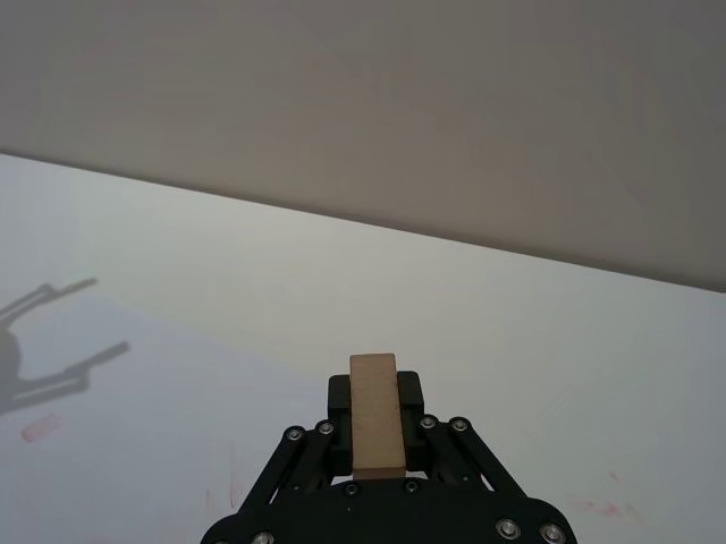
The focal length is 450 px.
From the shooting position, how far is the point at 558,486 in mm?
227

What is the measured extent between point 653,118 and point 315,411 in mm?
274

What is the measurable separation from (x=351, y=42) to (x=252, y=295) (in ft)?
0.617

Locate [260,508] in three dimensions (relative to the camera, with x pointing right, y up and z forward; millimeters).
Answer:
(-25, -56, 104)

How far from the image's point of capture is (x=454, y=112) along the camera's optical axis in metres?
0.315

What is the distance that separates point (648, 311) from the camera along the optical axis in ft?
1.012

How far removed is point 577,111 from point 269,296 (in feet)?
0.796

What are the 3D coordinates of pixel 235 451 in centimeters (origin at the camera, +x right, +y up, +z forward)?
(-7.1, -9.8, 24.3)

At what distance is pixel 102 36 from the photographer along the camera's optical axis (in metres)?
0.367

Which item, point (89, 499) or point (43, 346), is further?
point (43, 346)

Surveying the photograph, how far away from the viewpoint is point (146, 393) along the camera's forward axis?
26.7 cm

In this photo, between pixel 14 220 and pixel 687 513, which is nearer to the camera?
pixel 687 513

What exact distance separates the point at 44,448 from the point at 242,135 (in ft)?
0.891

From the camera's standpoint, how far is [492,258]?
0.352m

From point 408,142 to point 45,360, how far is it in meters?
0.292

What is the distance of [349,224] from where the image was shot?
387 mm

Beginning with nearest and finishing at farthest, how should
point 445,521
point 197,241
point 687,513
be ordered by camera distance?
point 445,521
point 687,513
point 197,241

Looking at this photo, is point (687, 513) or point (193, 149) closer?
point (687, 513)

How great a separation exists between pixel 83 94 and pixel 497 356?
43.9cm

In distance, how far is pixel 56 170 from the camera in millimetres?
454

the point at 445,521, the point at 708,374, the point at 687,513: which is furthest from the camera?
the point at 708,374

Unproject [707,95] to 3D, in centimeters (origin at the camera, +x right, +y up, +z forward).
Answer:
(19.8, 10.2, 25.5)

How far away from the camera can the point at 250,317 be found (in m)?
0.308
